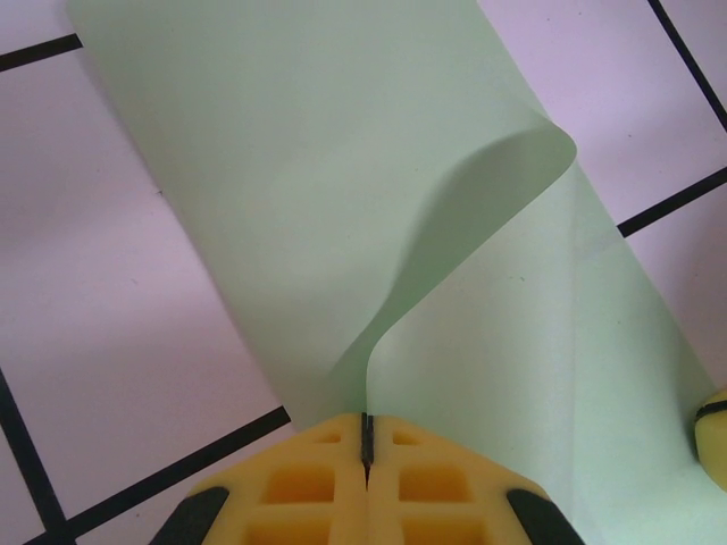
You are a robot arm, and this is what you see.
Q: What distance is the surface at 272,462 from the camera at, in millimetres?
A: 71 millimetres
Q: depth of the surface at 478,115
(in millimetres)
A: 120 millimetres
Q: What's the distance to the surface at 242,182 from the camera position, in millimetres?
A: 107 millimetres
Q: Is the surface at 111,412 less than 50 millimetres away from where the picture was taken?
A: No
